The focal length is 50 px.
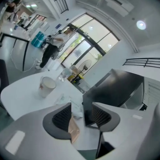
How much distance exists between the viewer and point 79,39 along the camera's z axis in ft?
8.886

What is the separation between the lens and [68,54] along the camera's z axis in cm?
304.2

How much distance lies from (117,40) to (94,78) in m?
3.288

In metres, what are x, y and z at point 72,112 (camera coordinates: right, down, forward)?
(-0.045, 0.196, 0.265)

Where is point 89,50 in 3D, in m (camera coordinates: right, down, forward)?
(0.585, -1.886, 2.825)

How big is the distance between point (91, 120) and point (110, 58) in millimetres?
3301

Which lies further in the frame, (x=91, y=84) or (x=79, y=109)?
(x=91, y=84)

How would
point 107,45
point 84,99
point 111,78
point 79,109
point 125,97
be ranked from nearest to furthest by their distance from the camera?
point 125,97 → point 79,109 → point 111,78 → point 84,99 → point 107,45

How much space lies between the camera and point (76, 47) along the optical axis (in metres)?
2.860

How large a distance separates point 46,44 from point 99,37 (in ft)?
11.291

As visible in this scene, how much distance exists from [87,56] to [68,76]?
9.534 feet

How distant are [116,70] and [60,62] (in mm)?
3449

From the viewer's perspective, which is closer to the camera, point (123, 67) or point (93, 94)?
point (93, 94)

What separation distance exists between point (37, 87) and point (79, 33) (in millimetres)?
3943

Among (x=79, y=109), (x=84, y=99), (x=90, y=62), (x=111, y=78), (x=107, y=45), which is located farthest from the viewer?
(x=107, y=45)

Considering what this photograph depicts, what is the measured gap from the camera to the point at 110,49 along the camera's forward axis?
2.425m

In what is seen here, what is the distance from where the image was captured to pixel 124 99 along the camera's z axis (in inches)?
7.74

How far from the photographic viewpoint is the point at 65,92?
0.431 metres

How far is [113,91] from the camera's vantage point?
0.295 m

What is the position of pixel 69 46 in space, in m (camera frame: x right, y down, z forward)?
(-0.702, -2.291, 2.888)

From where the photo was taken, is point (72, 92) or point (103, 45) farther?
point (103, 45)

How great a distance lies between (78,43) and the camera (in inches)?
109.70

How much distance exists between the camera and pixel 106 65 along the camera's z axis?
267.4 cm
